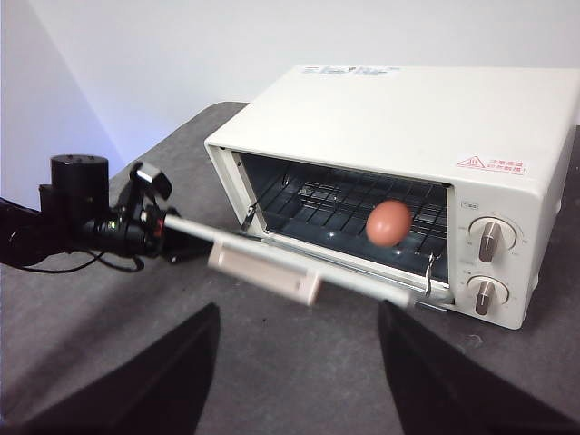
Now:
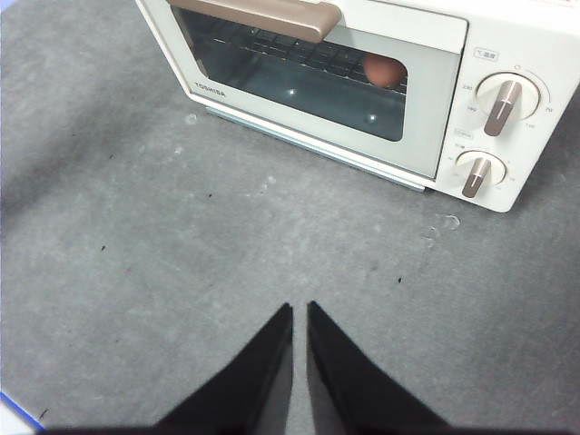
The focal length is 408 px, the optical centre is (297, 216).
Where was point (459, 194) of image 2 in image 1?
[475, 313]
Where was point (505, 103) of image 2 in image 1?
[488, 238]
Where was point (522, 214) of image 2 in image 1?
[536, 332]
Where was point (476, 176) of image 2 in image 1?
[483, 296]
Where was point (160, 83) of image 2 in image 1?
[225, 231]
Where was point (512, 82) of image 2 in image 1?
[492, 223]
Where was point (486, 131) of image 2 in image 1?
[481, 259]
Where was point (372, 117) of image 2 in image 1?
[398, 252]
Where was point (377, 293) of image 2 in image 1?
hidden
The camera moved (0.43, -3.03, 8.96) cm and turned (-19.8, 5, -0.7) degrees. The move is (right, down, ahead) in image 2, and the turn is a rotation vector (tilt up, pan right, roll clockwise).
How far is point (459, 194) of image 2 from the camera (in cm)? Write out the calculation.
In image 1: (475, 313)
Lens distortion: small
With the camera's turn undone = (475, 313) rotated by (19.8, -5, 0.7) degrees = (430, 171)
Disparity in x = 430 - 459 = -29 px
Pixels from centre = 430 - 297 = 133 px
Depth = (focal length * move right - pixels from centre * move ahead) / disparity = (408 * 0.43 - 133 * 8.96) / (-29) = (175.44 - 1191.68) / (-29) = -1016.24 / (-29) = 35.0 cm
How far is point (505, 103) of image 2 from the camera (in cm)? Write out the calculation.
In image 1: (488, 238)
Lens distortion: small
With the camera's turn undone = (488, 238) rotated by (19.8, -5, 0.7) degrees = (453, 97)
Disparity in x = 453 - 505 = -52 px
Pixels from centre = 453 - 297 = 156 px
Depth = (focal length * move right - pixels from centre * move ahead) / disparity = (408 * 0.43 - 156 * 8.96) / (-52) = (175.44 - 1397.76) / (-52) = -1222.32 / (-52) = 23.5 cm
